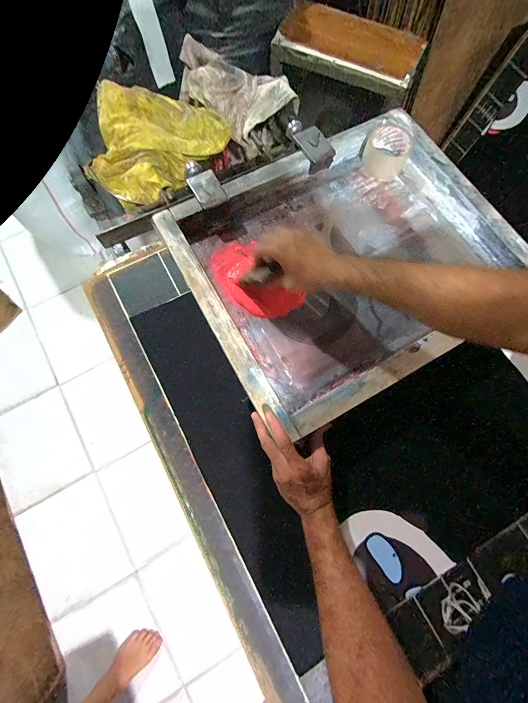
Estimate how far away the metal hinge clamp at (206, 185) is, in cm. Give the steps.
Edges: (190, 161), (217, 206)
True size ≈ 9.9 cm
Size in pixels = sqrt((217 - 190)^2 + (206 - 161)^2) = 52 px
Focal length ≈ 300 px
Depth = focal length * true size / size in pixels = 300 * 9.9 / 52 = 57.1 cm
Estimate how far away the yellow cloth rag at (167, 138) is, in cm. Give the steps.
Edges: (96, 92), (231, 136)
True size ≈ 27.9 cm
Size in pixels = sqrt((231 - 96)^2 + (136 - 92)^2) = 142 px
Depth = focal length * true size / size in pixels = 300 * 27.9 / 142 = 58.9 cm
